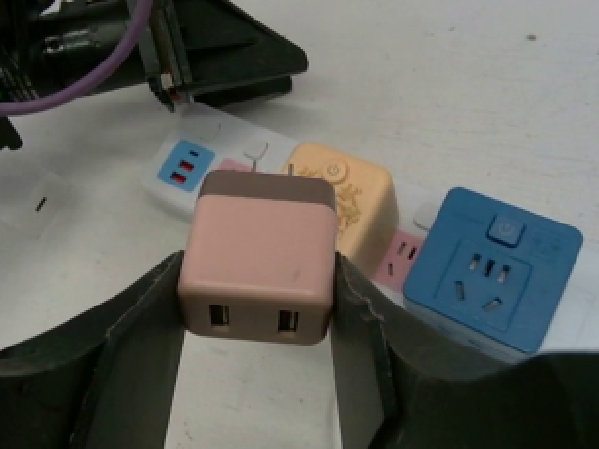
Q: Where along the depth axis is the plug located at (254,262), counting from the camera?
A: ~125mm
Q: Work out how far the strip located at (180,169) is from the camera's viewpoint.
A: ~344mm
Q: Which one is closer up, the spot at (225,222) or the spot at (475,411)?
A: the spot at (475,411)
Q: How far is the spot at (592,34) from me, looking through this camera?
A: ~341mm
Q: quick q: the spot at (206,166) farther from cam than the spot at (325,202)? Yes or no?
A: yes
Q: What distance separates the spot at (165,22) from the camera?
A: ~274mm
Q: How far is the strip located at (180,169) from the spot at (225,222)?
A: ~228mm
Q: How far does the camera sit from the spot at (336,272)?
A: ~132mm
